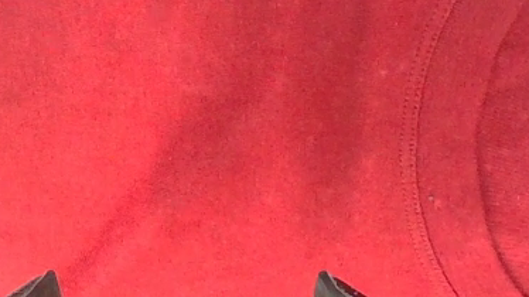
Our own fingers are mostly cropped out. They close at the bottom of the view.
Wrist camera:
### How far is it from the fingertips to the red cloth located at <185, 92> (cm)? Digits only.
7.4

